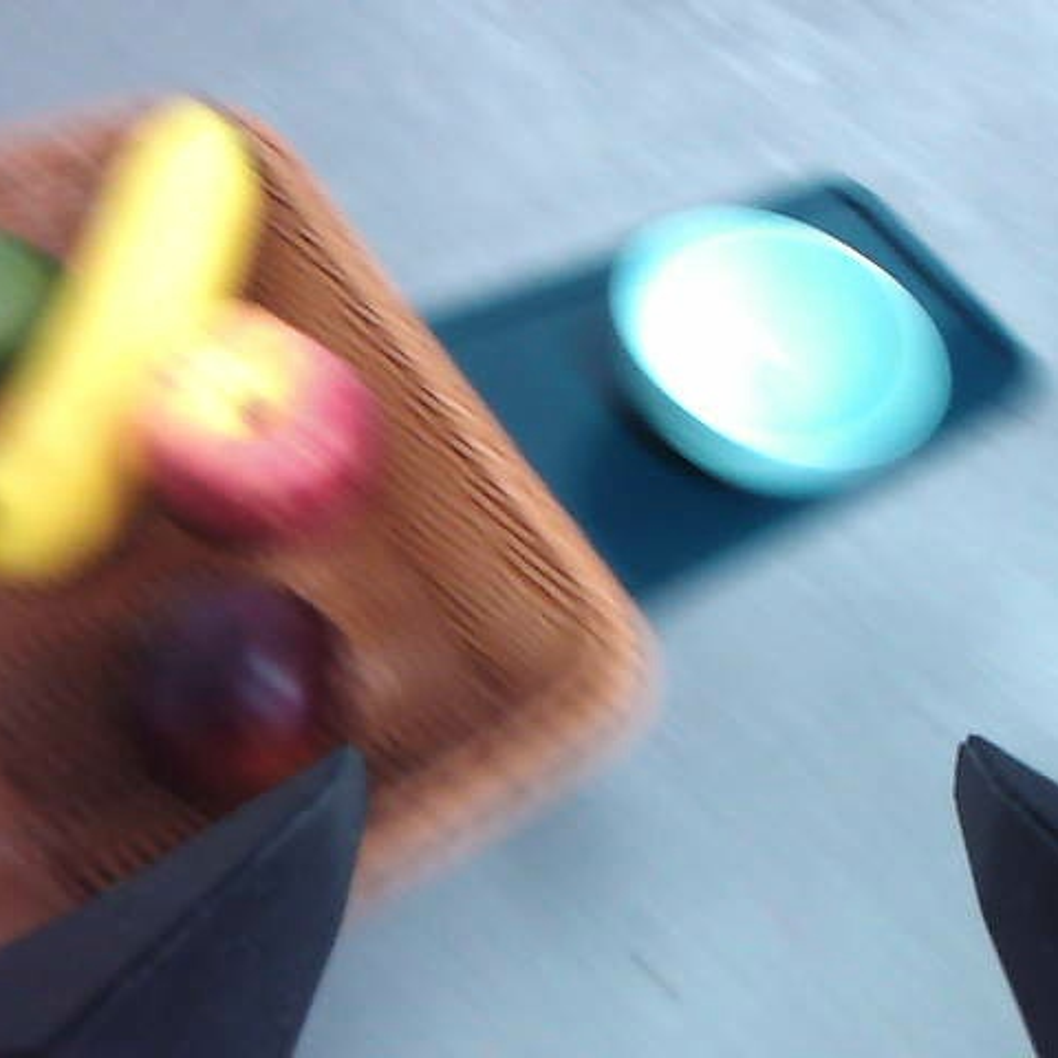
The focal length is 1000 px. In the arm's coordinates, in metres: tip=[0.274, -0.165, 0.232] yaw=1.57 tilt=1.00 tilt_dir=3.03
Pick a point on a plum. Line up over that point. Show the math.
Plum: at (232, 691)
Where the gripper would land: (549, 1055)
Gap right in the image ≈ -0.091 m
Gap up in the image ≈ 0.071 m
Image right, in the arm's axes = (cos(yaw), sin(yaw)) = (cos(1.57), sin(1.57)) = (0.001, 1.000)
Image up, in the arm's axes = (-sin(yaw), cos(yaw)) = (-1.000, 0.001)
Move = gap right * image right + gap up * image up = -0.091 * (0.001, 1.000) + 0.071 * (-1.000, 0.001) = (-0.071, -0.091) m
New position = tip + move = (0.274, -0.165) + (-0.071, -0.091) = (0.203, -0.256) m
Distance to move = sqrt((-0.071)^2 + (-0.091)^2) = 0.115 m
Lined up before the move (within 0.02 m)? 0.115 >= 0.02, so no
